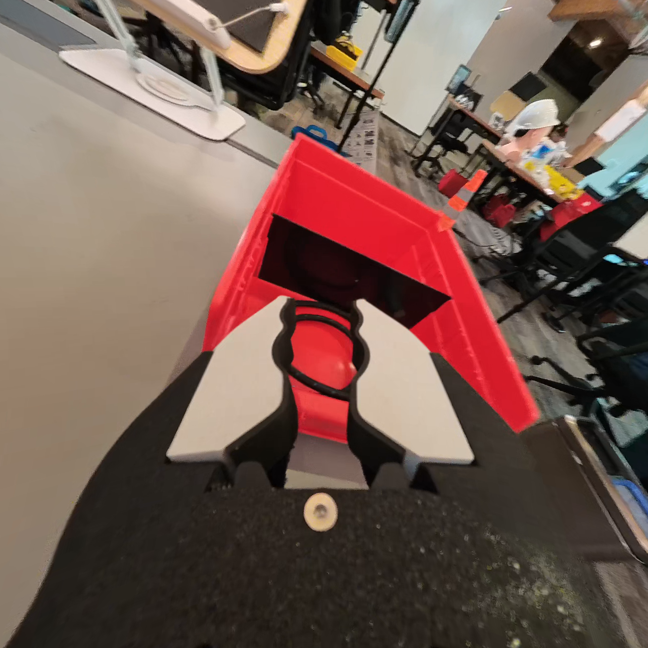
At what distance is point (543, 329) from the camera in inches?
97.20

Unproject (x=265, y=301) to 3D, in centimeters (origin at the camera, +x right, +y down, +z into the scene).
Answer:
(-5.8, -2.2, 26.9)

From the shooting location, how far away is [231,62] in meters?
0.34

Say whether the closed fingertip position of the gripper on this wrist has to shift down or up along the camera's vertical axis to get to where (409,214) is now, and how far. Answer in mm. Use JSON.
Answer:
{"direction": "up", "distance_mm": 135}

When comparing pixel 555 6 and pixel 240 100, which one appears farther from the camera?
pixel 555 6

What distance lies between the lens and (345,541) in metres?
0.04

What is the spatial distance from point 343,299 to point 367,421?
0.756 feet

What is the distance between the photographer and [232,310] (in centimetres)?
16.3

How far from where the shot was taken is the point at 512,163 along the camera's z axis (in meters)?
2.05

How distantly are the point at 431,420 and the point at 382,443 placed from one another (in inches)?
0.58

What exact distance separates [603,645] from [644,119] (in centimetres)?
702.4

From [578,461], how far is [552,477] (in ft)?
0.36

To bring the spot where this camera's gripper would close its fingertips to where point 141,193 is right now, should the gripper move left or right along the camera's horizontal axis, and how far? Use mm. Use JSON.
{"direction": "left", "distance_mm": 192}

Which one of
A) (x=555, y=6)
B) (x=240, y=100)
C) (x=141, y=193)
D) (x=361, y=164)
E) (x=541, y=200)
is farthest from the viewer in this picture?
(x=555, y=6)

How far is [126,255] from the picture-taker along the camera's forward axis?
9.25 inches

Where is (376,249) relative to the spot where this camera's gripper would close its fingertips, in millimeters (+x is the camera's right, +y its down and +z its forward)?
(77, -97, 253)

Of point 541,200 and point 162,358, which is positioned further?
point 541,200

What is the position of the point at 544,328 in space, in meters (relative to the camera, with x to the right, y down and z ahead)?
(2.024, 0.039, 2.499)

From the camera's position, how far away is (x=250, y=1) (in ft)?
1.04

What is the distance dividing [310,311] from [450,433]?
0.23 meters

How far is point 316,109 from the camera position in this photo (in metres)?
3.59

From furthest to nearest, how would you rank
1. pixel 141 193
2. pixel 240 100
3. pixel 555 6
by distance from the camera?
pixel 555 6, pixel 240 100, pixel 141 193

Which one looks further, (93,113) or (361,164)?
(361,164)

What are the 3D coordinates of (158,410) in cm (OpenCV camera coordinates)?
(-4.4, 2.3, 7.2)

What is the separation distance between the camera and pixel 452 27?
15.376 feet

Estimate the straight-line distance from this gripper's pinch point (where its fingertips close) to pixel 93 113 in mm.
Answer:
420

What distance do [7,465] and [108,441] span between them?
0.129 ft
